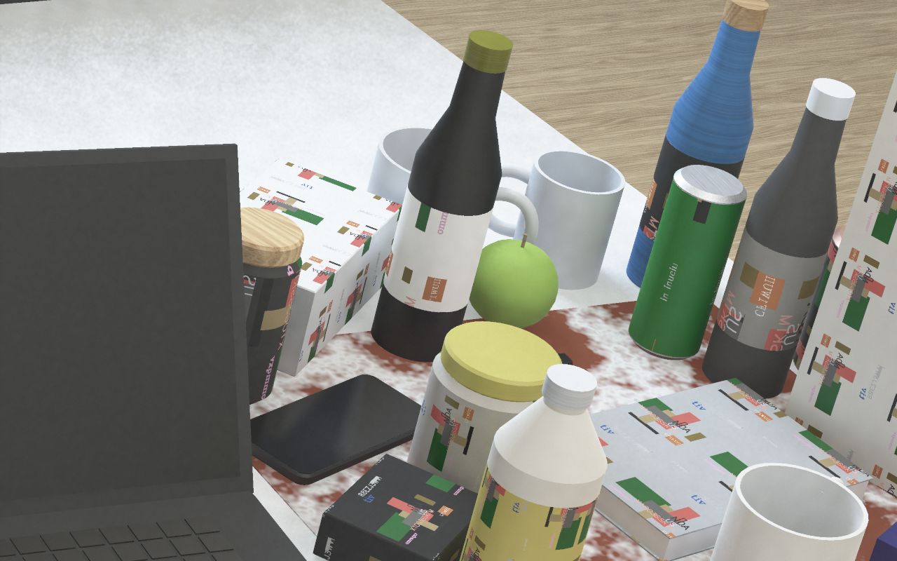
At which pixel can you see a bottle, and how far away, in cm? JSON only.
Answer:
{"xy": [446, 211], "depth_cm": 207.1}

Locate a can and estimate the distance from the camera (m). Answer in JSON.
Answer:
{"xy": [687, 261], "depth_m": 2.171}

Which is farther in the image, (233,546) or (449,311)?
(449,311)

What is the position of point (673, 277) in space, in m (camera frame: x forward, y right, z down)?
(2.179, 0.158, -0.002)

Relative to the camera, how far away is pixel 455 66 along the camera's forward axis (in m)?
2.59

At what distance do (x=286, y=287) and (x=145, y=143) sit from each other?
383 mm

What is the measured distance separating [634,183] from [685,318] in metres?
1.74

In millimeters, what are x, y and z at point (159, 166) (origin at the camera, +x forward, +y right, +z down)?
(1873, -174, -69)

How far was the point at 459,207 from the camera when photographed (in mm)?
2070

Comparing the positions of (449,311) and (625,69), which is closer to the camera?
(449,311)

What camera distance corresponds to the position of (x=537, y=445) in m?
1.79

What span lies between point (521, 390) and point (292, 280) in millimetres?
170

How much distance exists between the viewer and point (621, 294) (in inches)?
90.07

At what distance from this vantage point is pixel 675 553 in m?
1.97

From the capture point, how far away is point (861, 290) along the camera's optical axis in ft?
6.86

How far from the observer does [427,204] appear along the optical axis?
2074mm

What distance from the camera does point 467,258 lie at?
6.874ft

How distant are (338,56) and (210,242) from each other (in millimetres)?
678

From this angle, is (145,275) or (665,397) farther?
(665,397)
